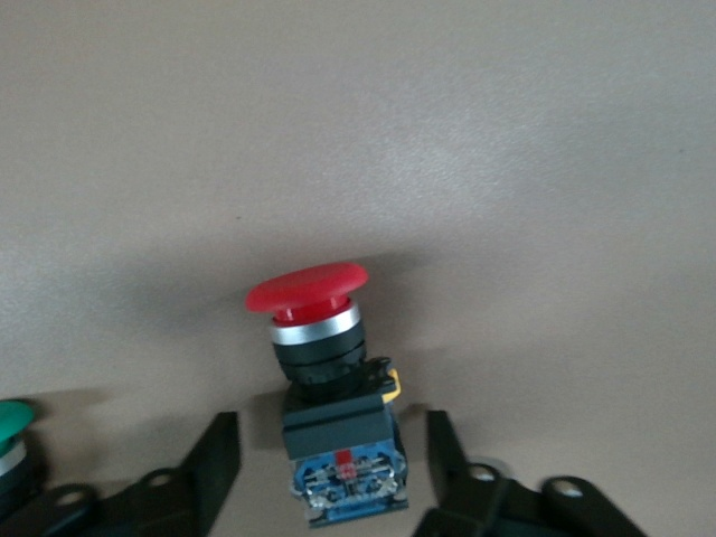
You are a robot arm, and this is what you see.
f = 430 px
### Estimate the distance from the camera to the red button at 327,386. (in mm) Leave out the unit.
140

### Find the distance between the spot at pixel 312,286 and the camera. (in mm) Leave out the unit.
138

### Any idea how far the spot at pixel 453,200 is from the spot at pixel 57,480? (in mm) Leave out the unit.
183

### Measure how far the red button at 327,386 and the spot at pixel 657,322 are from each other. (in mm) Leave out the unit.
124

### What's the distance from my viewpoint to the spot at pixel 57,480? (in mm) Leave out the unit.
164

### the depth at the spot at pixel 453,200? (in mm) Leave out the unit.
154

### distance from the spot at pixel 186,302 to the spot at pixel 291,427? (in mm) Leave out the unit.
60

